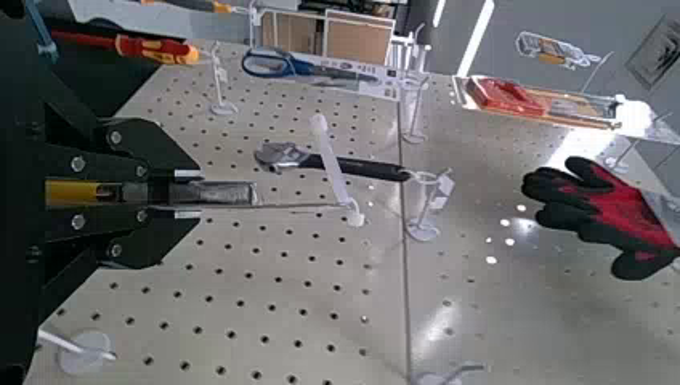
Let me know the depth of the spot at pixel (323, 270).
~0.352 metres

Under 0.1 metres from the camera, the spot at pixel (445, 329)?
No

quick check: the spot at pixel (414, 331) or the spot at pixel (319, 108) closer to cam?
The spot at pixel (414, 331)

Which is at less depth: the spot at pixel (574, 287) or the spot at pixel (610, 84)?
The spot at pixel (574, 287)

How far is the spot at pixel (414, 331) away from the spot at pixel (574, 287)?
~0.194 metres

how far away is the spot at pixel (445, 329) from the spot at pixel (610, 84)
~2.195 metres

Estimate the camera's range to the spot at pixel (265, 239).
~0.367 metres

